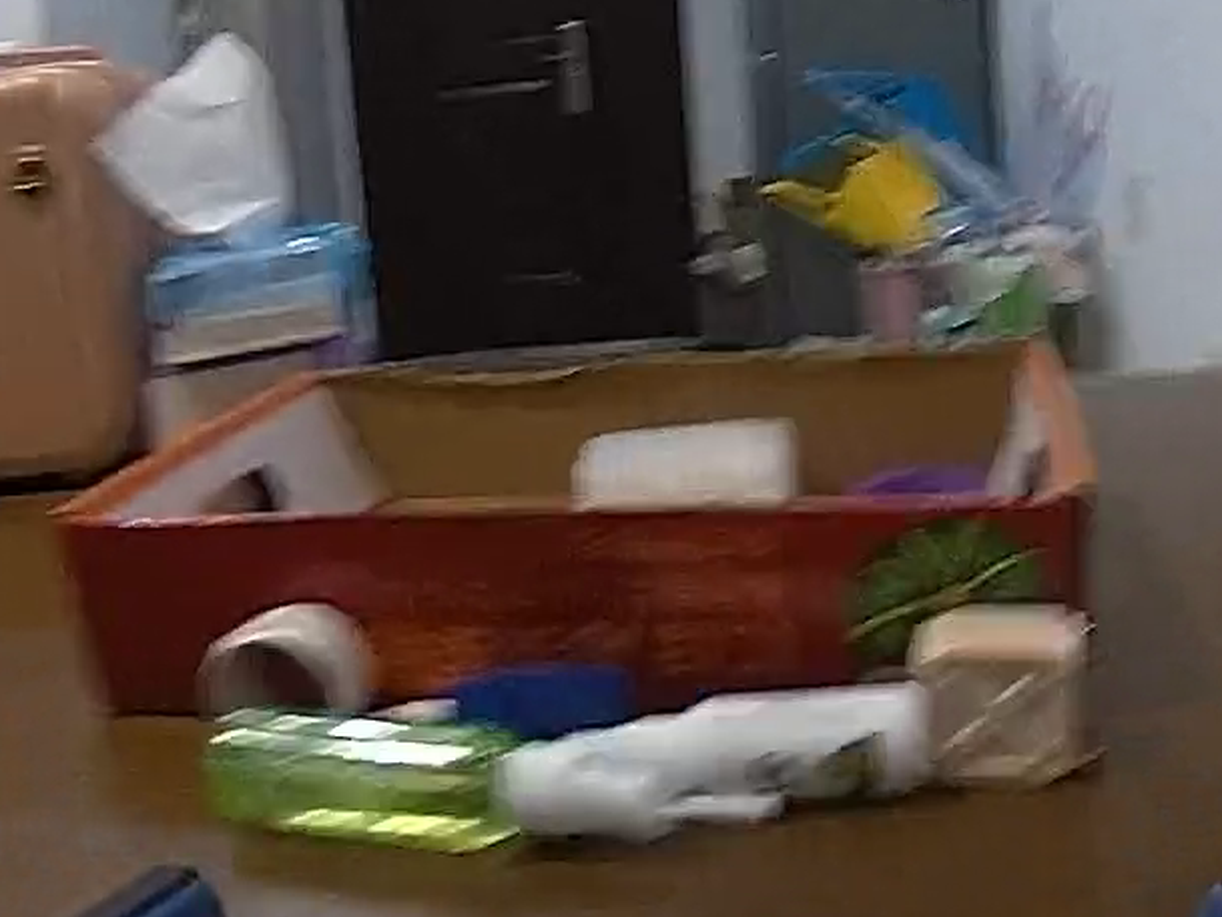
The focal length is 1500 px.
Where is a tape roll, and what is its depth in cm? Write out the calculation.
Pixel: (306, 655)
Edges: (202, 660), (371, 656)
Size in pixels = √((371 − 202)² + (660 − 656)²) = 169 px
True size ≈ 5.2 cm
Distance from the camera = focal length × true size ÷ size in pixels = 1500 × 5.2 ÷ 169 = 46.2 cm
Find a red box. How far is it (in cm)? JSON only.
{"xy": [494, 544], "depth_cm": 43.2}
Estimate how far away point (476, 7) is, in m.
4.746
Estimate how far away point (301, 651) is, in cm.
42.7
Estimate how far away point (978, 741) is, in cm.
39.1
